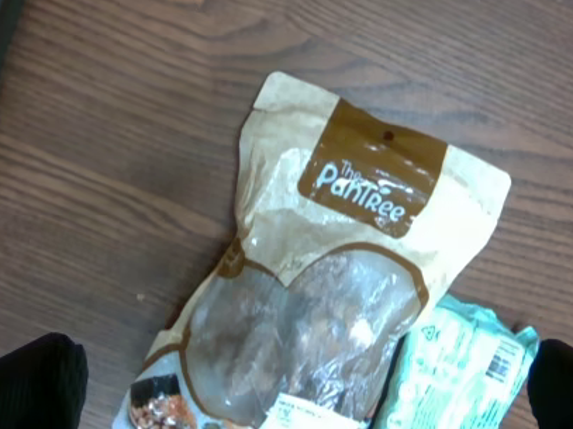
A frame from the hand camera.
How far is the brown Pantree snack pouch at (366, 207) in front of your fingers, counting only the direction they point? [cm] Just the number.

15.4

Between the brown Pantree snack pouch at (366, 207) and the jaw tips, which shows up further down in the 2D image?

the jaw tips

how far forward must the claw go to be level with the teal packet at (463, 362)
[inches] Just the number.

5.1

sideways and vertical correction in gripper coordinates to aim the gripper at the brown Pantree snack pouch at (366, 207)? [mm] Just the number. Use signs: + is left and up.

-36, -43

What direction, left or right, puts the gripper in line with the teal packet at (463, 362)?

right

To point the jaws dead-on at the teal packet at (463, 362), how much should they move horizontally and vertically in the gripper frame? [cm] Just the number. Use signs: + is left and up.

-9.6, -13.3

